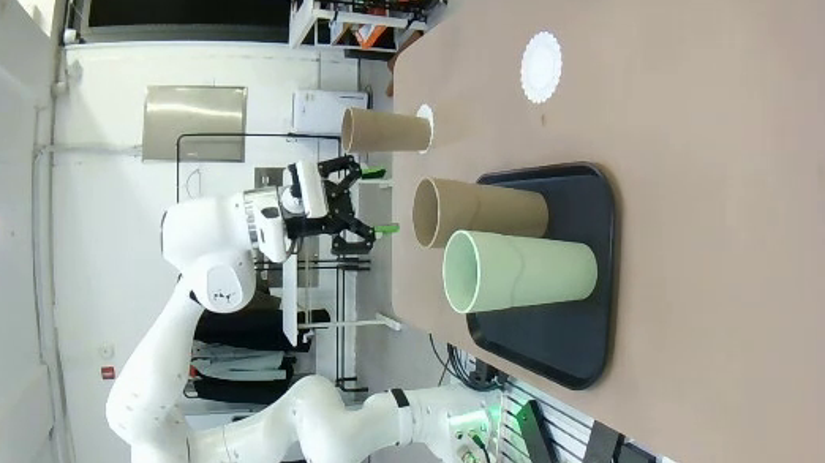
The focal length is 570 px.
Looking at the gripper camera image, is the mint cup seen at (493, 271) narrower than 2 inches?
No.
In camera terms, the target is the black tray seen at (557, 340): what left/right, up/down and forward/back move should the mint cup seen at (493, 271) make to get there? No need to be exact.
Right 5 inches, down 3 inches, forward 5 inches.
